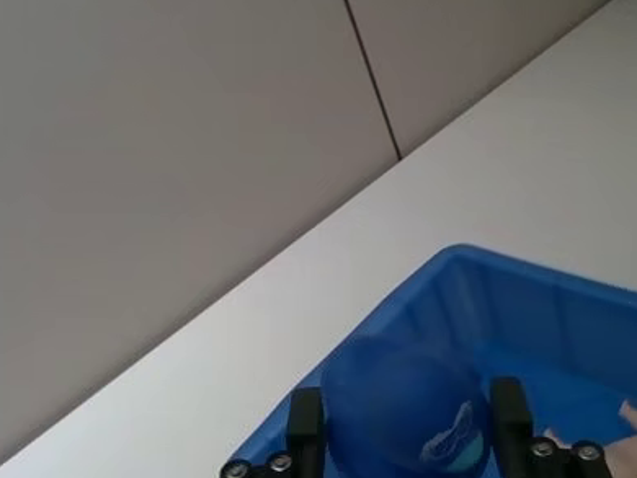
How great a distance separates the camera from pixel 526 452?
15.7 cm

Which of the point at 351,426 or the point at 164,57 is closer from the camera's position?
the point at 351,426

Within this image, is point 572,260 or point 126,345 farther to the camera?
point 126,345

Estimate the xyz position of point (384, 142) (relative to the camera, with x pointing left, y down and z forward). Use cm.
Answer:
(-6.2, -9.0, 59.4)

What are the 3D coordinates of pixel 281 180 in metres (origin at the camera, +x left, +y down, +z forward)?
(0.030, -0.049, 0.536)

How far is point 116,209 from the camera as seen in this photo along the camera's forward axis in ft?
1.509

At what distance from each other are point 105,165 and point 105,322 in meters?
0.112

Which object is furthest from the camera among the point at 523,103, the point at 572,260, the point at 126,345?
the point at 523,103

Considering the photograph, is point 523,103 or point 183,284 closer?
point 183,284

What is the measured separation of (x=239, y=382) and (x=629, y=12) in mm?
606

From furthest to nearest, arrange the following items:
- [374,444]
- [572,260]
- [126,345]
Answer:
1. [126,345]
2. [572,260]
3. [374,444]

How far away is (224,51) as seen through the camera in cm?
47.8

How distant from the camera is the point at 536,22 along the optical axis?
683 millimetres

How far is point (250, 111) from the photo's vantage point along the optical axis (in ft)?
1.653

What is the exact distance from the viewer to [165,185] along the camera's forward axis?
47.7 centimetres

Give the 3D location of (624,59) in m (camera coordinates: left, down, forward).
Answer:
(-0.308, -0.180, 0.612)

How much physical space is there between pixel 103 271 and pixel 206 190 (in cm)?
9.4

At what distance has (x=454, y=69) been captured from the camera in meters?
0.627

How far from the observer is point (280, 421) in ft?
0.954

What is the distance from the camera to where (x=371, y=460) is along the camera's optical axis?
165mm

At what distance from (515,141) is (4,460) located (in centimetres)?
46.1

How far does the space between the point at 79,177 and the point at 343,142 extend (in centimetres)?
22.5

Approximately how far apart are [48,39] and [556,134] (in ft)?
1.317
